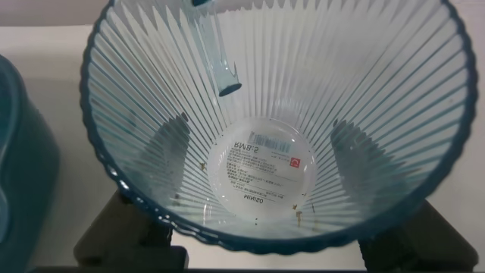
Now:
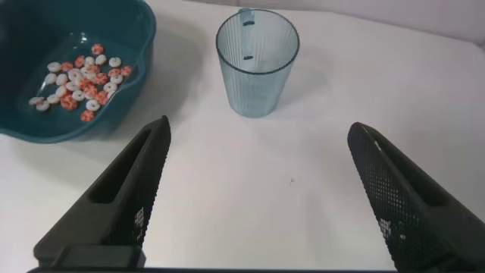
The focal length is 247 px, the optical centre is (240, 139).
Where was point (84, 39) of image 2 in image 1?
out of view
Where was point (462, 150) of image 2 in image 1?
out of view
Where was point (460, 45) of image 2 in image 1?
out of view
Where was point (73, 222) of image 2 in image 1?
on the gripper
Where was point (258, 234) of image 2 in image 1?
out of view
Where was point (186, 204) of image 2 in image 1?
out of view
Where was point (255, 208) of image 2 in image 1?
out of view
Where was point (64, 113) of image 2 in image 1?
out of view
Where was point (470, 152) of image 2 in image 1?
out of view
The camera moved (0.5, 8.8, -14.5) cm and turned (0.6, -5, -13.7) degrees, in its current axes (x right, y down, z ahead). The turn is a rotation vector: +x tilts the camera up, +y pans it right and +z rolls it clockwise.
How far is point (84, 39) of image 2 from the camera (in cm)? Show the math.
In image 1: out of view, so can't triangulate
Depth by eye ≈ 37.4 cm
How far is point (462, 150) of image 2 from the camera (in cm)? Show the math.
In image 1: out of view, so can't triangulate
Depth by eye ≈ 32.2 cm
